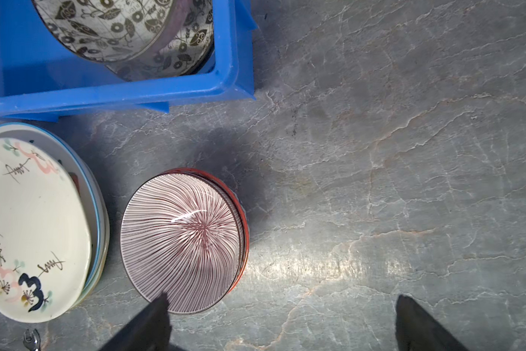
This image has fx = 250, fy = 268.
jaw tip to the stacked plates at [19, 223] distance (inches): 14.7
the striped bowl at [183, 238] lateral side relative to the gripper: left
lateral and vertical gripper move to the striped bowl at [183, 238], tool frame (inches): left 3.9, down 3.5
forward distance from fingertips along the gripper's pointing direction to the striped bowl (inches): 5.4
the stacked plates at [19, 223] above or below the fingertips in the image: above
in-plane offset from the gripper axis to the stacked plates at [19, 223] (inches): left 12.2, down 4.1
